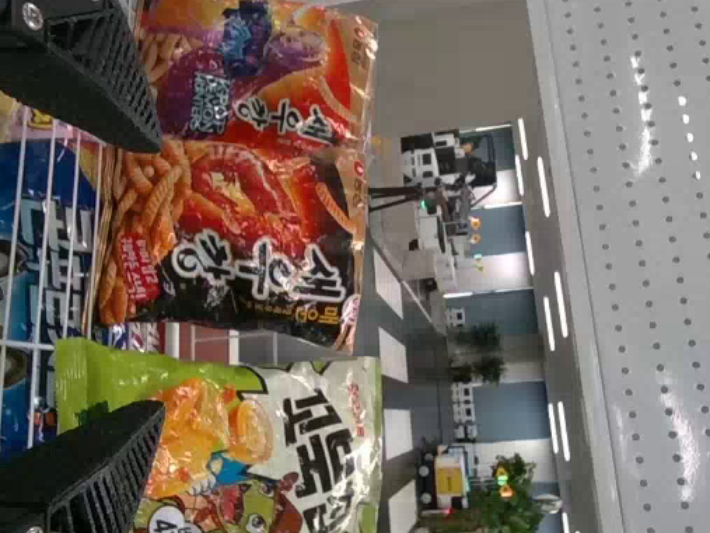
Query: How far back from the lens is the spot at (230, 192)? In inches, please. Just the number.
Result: 16.6
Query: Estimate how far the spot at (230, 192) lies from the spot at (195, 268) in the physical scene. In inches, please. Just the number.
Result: 2.5
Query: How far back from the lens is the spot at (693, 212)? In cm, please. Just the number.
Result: 41.2
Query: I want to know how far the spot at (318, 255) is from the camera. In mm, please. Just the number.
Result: 438
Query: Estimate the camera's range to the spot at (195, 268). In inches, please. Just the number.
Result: 16.5
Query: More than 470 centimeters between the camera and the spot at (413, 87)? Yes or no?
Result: No.
